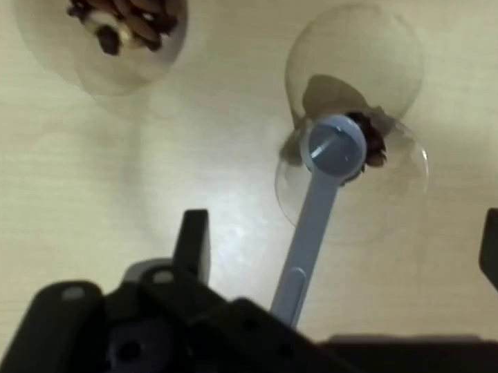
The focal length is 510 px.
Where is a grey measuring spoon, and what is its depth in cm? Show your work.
Position in the image: (308, 233)
Edge pixels: (307, 290), (338, 114)
Apparent span = √((338 − 307)² + (290 − 114)²) = 179 px
Real span ≈ 11.2 cm
Depth = focal length × real span ÷ apparent span = 510 × 11.2 ÷ 179 = 31.9 cm
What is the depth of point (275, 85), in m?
0.342
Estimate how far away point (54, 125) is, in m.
0.357
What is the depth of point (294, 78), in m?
0.340
